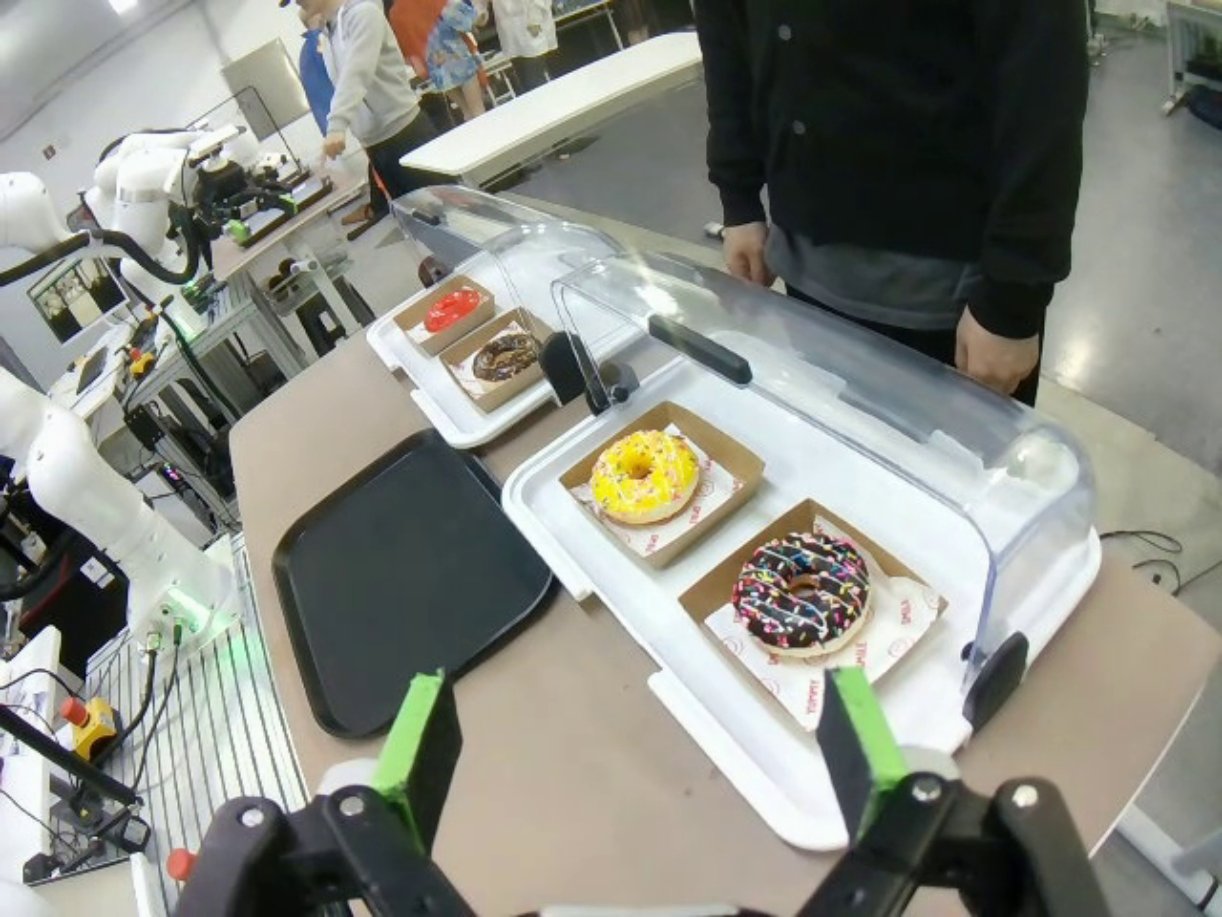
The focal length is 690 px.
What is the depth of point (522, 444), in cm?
72.4
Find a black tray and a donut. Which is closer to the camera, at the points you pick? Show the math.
Black tray: at (405, 574), depth: about 65.5 cm
Donut: at (799, 597), depth: about 43.8 cm
Compare the depths: 43.8 < 65.5
Closer: donut
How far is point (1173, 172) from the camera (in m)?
1.956
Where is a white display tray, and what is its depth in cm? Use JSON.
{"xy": [753, 740], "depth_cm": 41.8}
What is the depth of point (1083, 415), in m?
1.441
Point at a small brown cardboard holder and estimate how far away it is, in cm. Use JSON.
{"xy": [728, 453], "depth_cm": 57.8}
